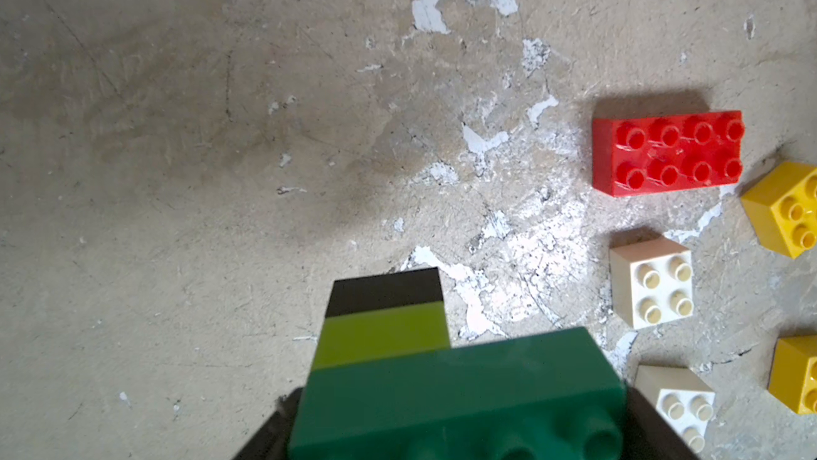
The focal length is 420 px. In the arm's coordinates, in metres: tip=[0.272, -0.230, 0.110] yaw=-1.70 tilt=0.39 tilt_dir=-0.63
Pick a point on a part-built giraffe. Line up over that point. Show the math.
Part-built giraffe: pixel (434, 390)
Going straight down, the gripper lands at: (470, 412)
Error right in the picture ≈ -0.009 m
Error up in the picture ≈ 0.012 m
Picture right, in the arm's axes = (cos(yaw), sin(yaw)) = (cos(-1.70), sin(-1.70)) = (-0.129, -0.992)
Picture up, in the arm's axes = (-sin(yaw), cos(yaw)) = (0.992, -0.129)
Move = error right × picture right + error up × picture up = -0.009 × (-0.129, -0.992) + 0.012 × (0.992, -0.129) = (0.013, 0.007) m
Goal = tip + move = (0.272, -0.230) + (0.013, 0.007) = (0.285, -0.223) m
Distance to move = √(0.013² + 0.007²) = 0.015 m
Lined up already (within 0.02 m)? 0.015 < 0.02, so yes
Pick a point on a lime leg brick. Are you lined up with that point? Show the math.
Lime leg brick: pixel (382, 345)
Going straight down, the gripper lands at: (470, 412)
Error right in the picture ≈ -0.019 m
Error up in the picture ≈ 0.013 m
Picture right, in the arm's axes = (cos(yaw), sin(yaw)) = (cos(-1.70), sin(-1.70)) = (-0.129, -0.992)
Picture up, in the arm's axes = (-sin(yaw), cos(yaw)) = (0.992, -0.129)
Move = error right × picture right + error up × picture up = -0.019 × (-0.129, -0.992) + 0.013 × (0.992, -0.129) = (0.015, 0.017) m
Goal = tip + move = (0.272, -0.230) + (0.015, 0.017) = (0.287, -0.213) m
Distance to move = √(0.015² + 0.017²) = 0.023 m
Lined up (within 0.02 m)? 0.023 ≥ 0.02, so no
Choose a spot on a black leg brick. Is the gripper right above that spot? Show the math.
Black leg brick: pixel (384, 295)
Going straight down, the gripper lands at: (470, 412)
Error right in the picture ≈ -0.018 m
Error up in the picture ≈ 0.015 m
Picture right, in the arm's axes = (cos(yaw), sin(yaw)) = (cos(-1.70), sin(-1.70)) = (-0.129, -0.992)
Picture up, in the arm's axes = (-sin(yaw), cos(yaw)) = (0.992, -0.129)
Move = error right × picture right + error up × picture up = -0.018 × (-0.129, -0.992) + 0.015 × (0.992, -0.129) = (0.017, 0.016) m
Goal = tip + move = (0.272, -0.230) + (0.017, 0.016) = (0.289, -0.214) m
Distance to move = √(0.017² + 0.016²) = 0.023 m
Lined up (within 0.02 m)? 0.023 ≥ 0.02, so no
